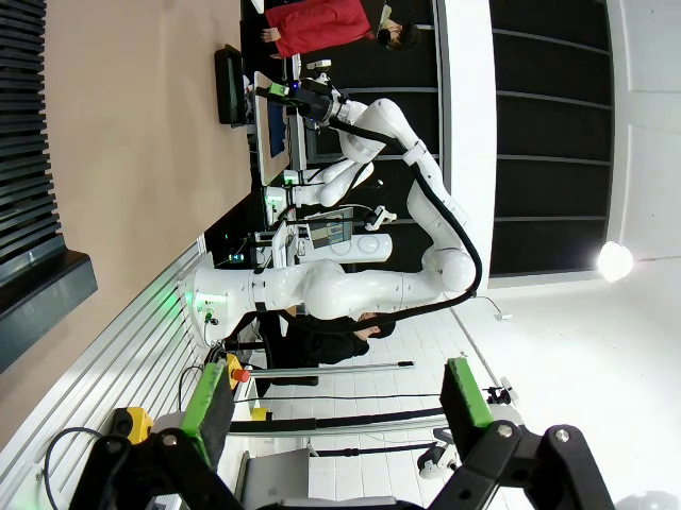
Input: What depth does the camera see the point at <510, 40> at? In centimetres, please. Round it.
Output: 420
Input: Find the distance between the point at <520, 340> and the camera. In centimetres, please. Round it.
Output: 418
Input: Estimate the distance between the camera and the point at <553, 255>. In centimetres, please. Round it.
Output: 533
Input: If you measured straight from the point at <520, 340> to the point at <510, 40> with a ruler, what would you get? In centimetres, please. Round it.
Output: 388
Input: Camera distance of the point at <432, 464>? In centimetres, please. Round it.
Output: 112
Input: Depth to the point at <614, 480>, please. In centimetres, please. Round it.
Output: 222
Input: Report the depth value at the point at <613, 68>. In centimetres, please. Round it.
Output: 427
Input: Any idea how far the point at <613, 68> is from the point at <614, 480>? In centimetres, please. Round it.
Output: 551
